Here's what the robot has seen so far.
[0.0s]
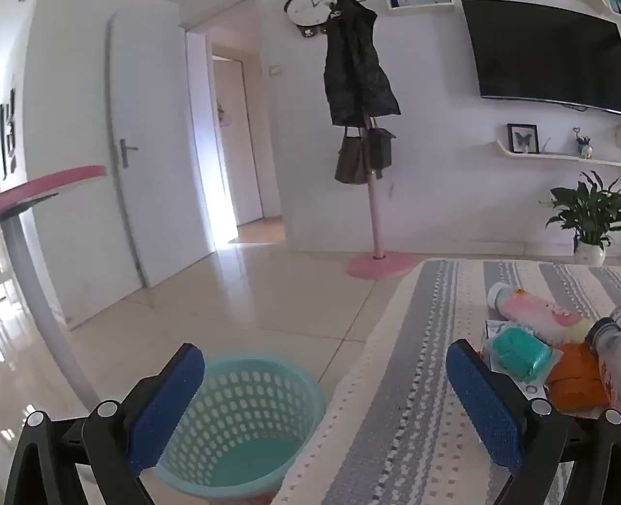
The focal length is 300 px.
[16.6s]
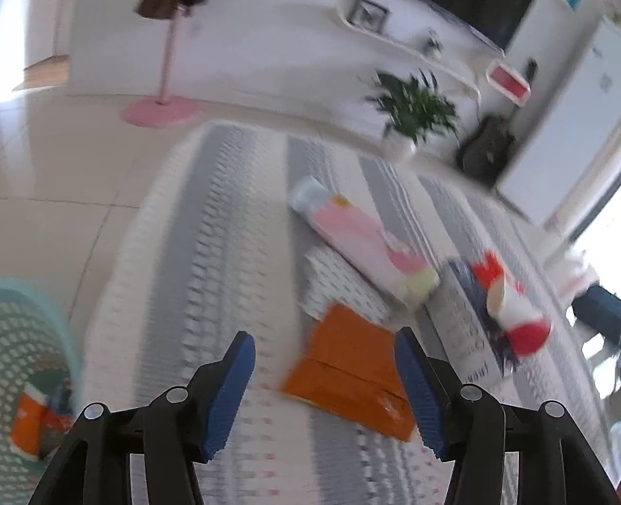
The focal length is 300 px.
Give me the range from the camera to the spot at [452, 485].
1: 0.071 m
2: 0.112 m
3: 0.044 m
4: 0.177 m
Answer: 3
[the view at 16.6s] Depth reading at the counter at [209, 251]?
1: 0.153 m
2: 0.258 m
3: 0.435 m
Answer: 2
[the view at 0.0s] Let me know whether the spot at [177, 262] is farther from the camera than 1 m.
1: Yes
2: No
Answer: 1
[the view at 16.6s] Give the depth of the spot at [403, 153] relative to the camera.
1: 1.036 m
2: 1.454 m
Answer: 2
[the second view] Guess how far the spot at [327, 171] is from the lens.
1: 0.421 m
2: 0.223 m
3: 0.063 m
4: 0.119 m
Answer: 1
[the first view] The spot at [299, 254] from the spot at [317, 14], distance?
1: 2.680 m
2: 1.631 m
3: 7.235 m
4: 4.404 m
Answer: 2
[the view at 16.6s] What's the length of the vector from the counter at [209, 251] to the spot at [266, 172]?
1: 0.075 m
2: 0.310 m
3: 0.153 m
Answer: 3
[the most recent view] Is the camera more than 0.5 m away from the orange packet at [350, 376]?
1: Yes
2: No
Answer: 2
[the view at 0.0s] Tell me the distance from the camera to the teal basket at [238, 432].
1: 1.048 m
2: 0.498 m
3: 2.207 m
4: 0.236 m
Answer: 2
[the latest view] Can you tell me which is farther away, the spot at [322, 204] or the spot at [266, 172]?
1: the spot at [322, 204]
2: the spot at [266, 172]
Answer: 2
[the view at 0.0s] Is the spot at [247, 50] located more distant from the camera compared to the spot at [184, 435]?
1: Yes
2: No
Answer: 1
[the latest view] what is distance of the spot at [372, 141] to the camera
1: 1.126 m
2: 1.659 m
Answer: 2
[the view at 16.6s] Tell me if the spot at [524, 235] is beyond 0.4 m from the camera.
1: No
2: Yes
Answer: 2
